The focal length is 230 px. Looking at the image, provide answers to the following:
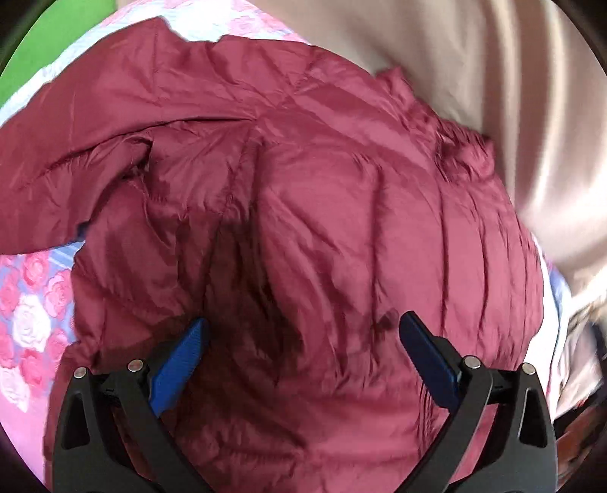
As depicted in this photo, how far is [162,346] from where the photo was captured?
7.6 cm

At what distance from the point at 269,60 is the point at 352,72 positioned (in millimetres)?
100

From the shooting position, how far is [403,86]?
20.9cm

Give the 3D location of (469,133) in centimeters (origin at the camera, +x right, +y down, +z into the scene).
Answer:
(23.0, -15.9, 22.6)

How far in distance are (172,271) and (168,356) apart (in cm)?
5.5

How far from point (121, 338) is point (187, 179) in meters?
0.10

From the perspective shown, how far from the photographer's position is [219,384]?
0.10 m

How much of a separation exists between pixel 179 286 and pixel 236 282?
0.03 meters

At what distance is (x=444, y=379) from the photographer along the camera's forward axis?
6.3cm

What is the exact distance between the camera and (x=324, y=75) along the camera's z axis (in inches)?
7.24

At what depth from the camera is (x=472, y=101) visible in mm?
187

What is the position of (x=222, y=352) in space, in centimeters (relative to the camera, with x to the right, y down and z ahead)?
(-4.2, 5.5, 11.3)

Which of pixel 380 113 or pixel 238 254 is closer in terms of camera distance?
pixel 238 254

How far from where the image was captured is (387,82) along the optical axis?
21.1cm

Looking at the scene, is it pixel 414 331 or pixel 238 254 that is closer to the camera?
pixel 414 331

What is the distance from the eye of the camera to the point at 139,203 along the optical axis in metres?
0.11

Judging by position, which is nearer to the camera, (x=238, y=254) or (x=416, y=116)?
(x=238, y=254)
